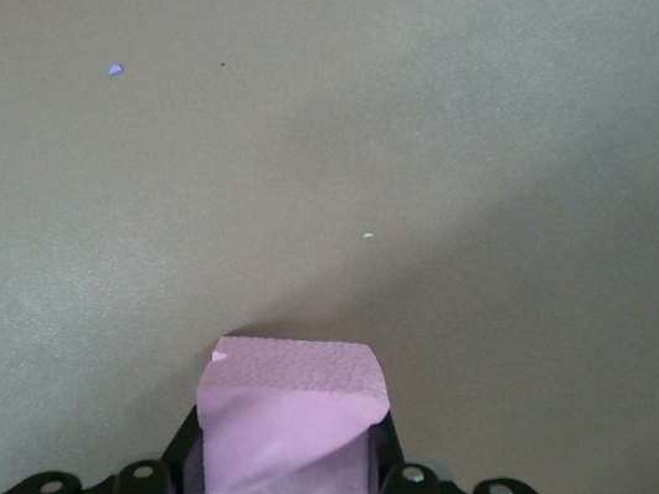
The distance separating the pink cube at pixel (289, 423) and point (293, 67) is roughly 5.1 inches.
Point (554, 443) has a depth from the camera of 8.1 inches.
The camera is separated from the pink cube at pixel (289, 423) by 5.4 inches.
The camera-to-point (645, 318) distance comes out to 8.1 inches.
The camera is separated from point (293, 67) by 7.3 inches.
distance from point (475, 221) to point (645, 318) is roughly 3.4 inches
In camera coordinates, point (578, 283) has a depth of 7.9 inches.
